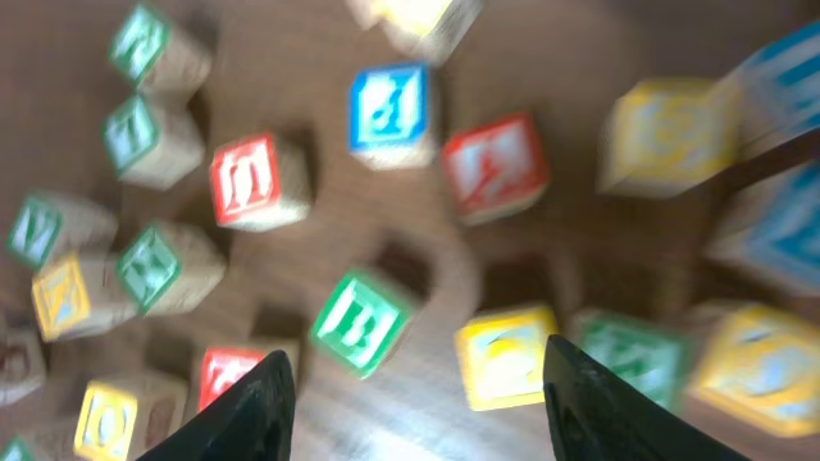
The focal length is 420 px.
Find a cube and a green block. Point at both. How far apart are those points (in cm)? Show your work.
Cube: at (496, 177), depth ~ 15.3 cm
Green block: at (365, 314), depth ~ 15.9 cm
Offset in the image plane ~ 7.1 cm
Depth offset = 15.9 - 15.3 = 0.6 cm
Total distance = sqrt(offset in the image plane**2 + depth offset**2) = sqrt(7.1**2 + 0.6**2) = 7.1 cm
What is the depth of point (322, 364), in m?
0.193
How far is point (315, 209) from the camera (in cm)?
20.3
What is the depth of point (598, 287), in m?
0.167
